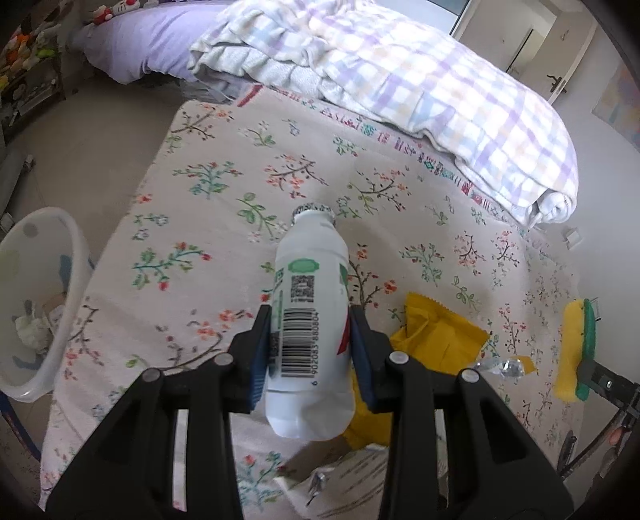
Input: What is the 3D position of the yellow wrapper relative to the camera, given as x, y, z in cm with axes x right, y down, z forward?
Output: (8.2, 5.8, 13.8)
Input: pos of the white plastic bottle relative to cam, x right, y down, z forward, in cm
Output: (0.0, 2.6, 9.7)
